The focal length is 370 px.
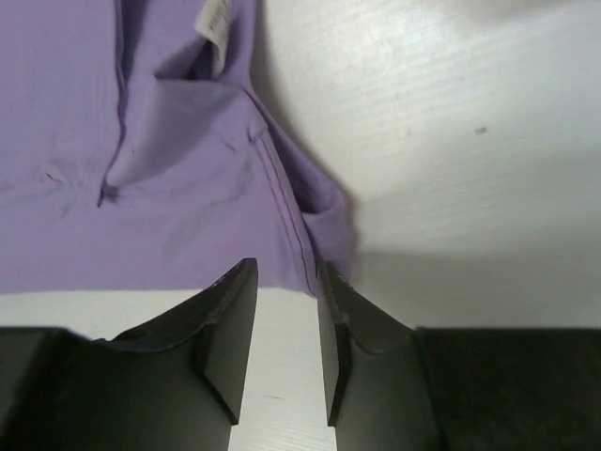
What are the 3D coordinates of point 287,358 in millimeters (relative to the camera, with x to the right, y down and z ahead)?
(-8, 82, 235)

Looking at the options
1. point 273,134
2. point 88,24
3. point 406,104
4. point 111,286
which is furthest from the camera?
point 111,286

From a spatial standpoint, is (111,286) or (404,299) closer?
(404,299)

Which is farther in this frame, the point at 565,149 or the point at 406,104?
the point at 406,104

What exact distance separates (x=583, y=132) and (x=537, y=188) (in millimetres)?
24

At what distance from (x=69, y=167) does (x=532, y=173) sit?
280 millimetres

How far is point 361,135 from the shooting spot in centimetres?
16.9

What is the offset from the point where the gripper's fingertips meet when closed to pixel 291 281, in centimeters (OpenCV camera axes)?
(0.1, 1.0, 4.6)

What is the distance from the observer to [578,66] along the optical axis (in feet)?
0.410

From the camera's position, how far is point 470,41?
13.8 cm

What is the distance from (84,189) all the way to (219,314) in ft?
0.715

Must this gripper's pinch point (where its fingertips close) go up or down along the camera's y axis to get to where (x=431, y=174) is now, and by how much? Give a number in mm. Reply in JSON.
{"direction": "up", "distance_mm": 41}

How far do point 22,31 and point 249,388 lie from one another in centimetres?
30.6

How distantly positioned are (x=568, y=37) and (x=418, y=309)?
12.4 cm

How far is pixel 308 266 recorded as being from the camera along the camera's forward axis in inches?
7.22

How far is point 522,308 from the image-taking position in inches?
6.22

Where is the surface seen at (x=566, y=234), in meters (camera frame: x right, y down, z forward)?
(0.104, 0.001, 0.142)

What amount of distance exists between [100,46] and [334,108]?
0.481ft

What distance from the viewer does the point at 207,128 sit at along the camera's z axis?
7.29 inches

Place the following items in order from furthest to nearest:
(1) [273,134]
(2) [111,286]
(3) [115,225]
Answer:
(2) [111,286] > (3) [115,225] > (1) [273,134]

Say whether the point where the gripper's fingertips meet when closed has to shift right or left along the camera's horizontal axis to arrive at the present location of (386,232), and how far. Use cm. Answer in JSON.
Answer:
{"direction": "right", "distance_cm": 4.8}

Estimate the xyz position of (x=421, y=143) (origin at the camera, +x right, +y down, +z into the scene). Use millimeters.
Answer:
(52, -38, 158)

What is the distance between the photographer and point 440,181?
0.520 ft

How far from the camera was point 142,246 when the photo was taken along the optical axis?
0.868 ft

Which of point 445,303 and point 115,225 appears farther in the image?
point 115,225

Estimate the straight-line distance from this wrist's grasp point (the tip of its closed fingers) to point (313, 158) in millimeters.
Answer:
65

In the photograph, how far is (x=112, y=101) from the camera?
0.223 m
